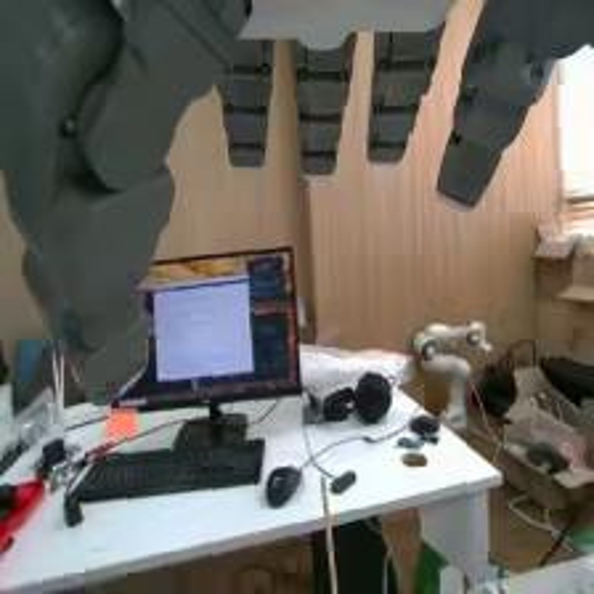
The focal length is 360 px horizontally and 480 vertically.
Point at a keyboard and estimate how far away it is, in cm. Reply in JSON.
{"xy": [237, 465], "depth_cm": 86.2}
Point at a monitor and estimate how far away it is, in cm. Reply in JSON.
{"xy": [224, 330], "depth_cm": 102.0}
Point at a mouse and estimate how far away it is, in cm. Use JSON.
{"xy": [282, 483], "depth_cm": 75.1}
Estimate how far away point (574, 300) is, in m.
2.583
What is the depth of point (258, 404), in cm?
120.9
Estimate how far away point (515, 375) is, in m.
2.357
